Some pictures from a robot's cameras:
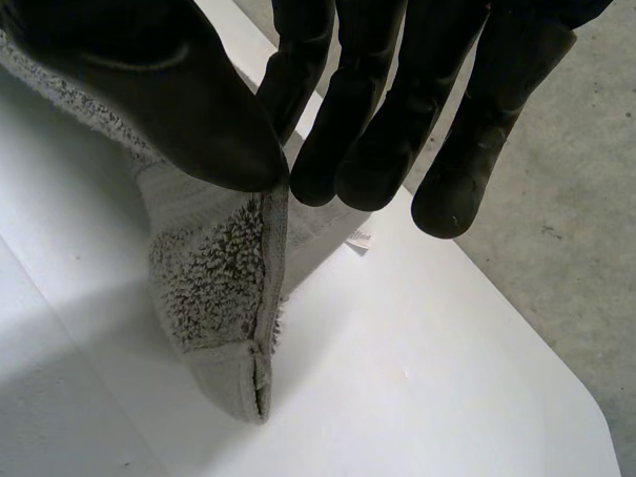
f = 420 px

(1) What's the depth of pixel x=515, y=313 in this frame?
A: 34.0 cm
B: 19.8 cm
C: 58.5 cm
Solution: C: 58.5 cm
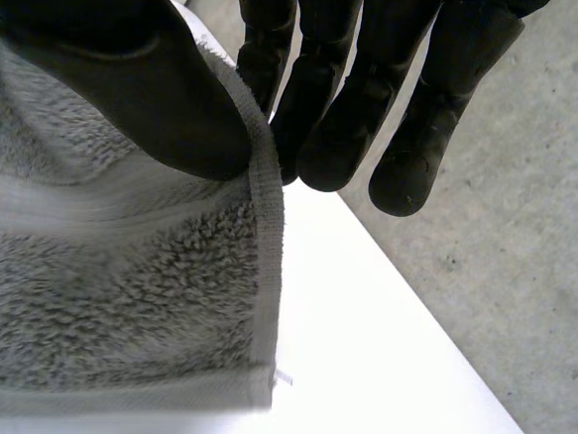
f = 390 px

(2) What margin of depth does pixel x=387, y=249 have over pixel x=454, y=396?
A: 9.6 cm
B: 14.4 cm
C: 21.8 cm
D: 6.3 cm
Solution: B: 14.4 cm
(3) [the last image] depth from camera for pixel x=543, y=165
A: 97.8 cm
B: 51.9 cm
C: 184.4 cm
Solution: B: 51.9 cm
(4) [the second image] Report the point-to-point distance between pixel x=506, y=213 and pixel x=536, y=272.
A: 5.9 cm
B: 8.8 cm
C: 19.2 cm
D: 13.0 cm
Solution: B: 8.8 cm
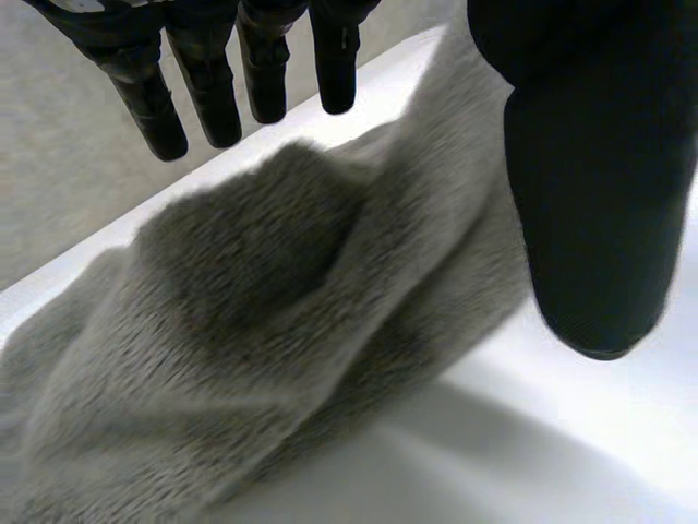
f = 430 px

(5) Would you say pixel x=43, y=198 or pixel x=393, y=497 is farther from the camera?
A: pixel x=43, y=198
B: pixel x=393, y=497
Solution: A: pixel x=43, y=198
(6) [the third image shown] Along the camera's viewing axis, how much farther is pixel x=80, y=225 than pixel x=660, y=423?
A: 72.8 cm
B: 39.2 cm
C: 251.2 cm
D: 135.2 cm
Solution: B: 39.2 cm
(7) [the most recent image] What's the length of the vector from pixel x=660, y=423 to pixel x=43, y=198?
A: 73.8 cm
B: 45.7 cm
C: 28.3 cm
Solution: A: 73.8 cm
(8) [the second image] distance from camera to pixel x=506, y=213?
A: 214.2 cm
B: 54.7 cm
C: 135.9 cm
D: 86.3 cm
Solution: B: 54.7 cm
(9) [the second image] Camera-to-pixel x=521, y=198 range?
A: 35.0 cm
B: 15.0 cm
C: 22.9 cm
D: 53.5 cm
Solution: D: 53.5 cm
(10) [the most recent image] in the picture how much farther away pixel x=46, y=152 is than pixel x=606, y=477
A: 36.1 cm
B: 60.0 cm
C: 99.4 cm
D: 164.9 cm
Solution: A: 36.1 cm
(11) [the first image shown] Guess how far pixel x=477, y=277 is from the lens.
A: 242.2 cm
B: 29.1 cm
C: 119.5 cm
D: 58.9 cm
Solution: D: 58.9 cm
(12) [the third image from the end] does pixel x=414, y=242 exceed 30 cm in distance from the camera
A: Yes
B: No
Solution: A: Yes
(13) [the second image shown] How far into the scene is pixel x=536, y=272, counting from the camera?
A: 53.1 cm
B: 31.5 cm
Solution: A: 53.1 cm
